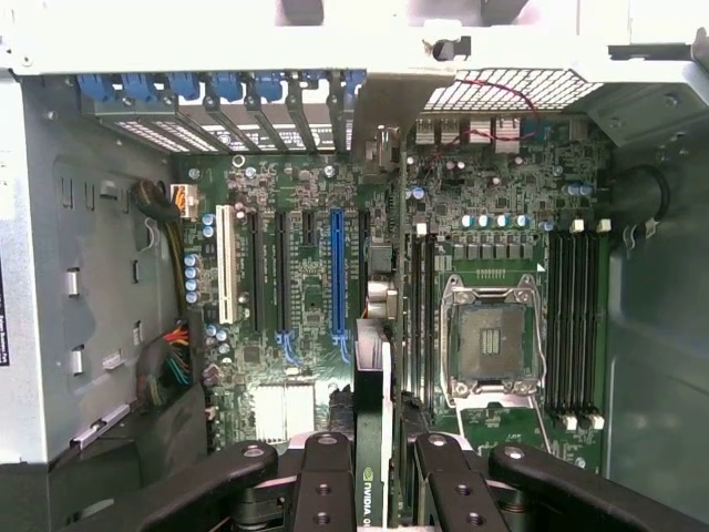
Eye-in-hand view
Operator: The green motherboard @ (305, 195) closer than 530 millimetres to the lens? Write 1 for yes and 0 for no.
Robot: 1
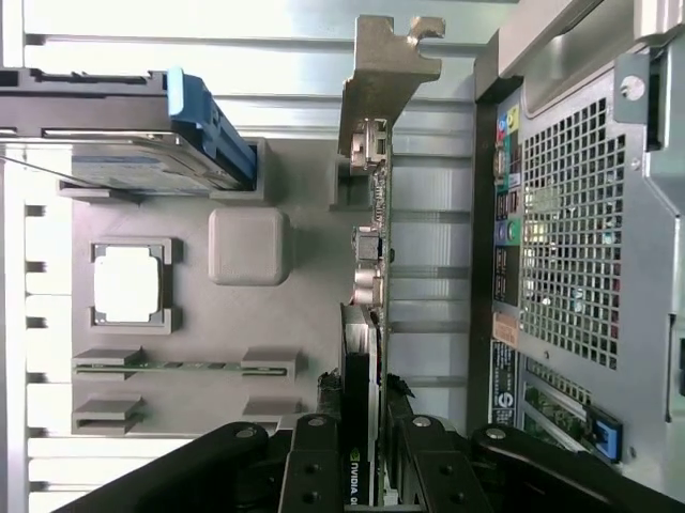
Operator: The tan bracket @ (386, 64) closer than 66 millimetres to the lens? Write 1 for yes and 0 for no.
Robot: 0
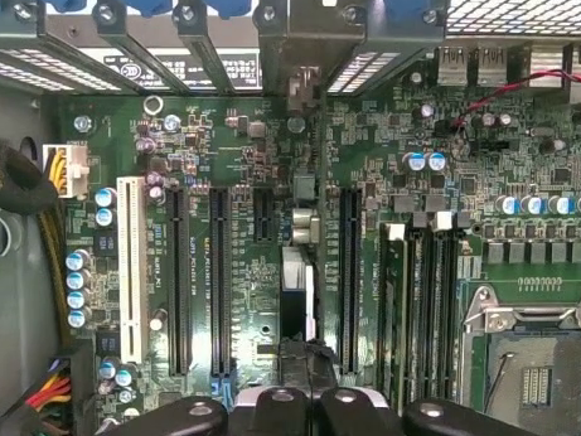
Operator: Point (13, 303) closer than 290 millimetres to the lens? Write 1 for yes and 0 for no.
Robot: 1
